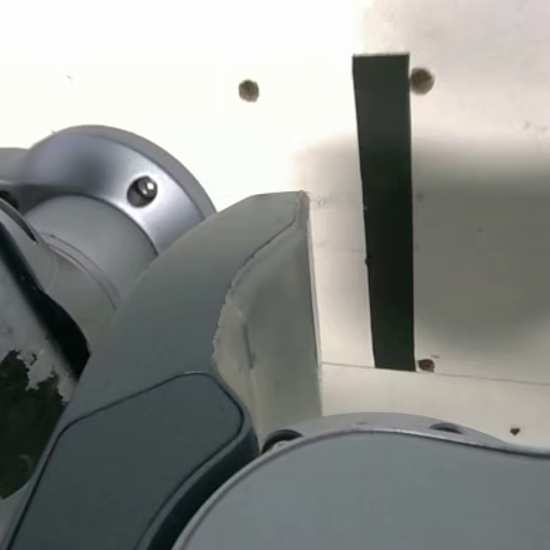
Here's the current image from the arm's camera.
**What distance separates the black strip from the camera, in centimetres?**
~22.3 centimeters

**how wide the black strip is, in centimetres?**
~2.0 centimeters

